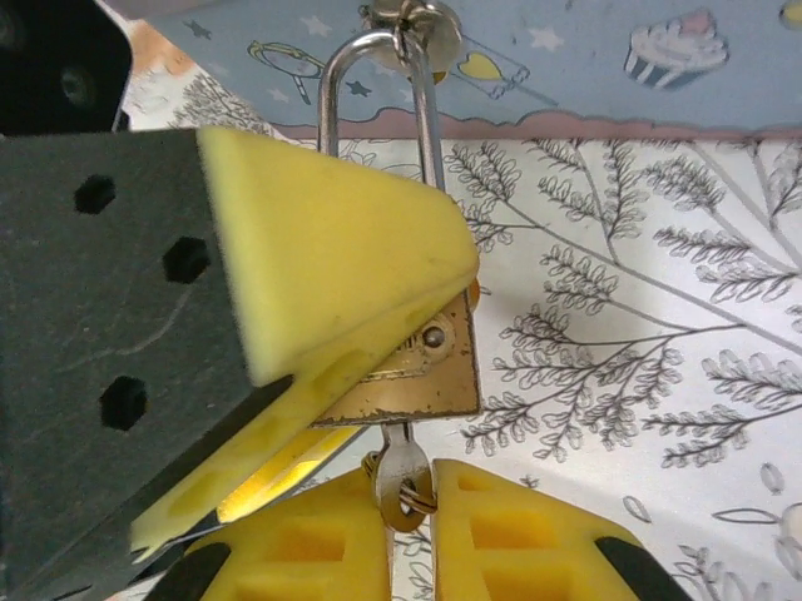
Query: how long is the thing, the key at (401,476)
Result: 1.5 cm.
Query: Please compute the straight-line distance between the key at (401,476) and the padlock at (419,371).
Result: 1.6 cm.
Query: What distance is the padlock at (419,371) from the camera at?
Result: 7.4 cm.
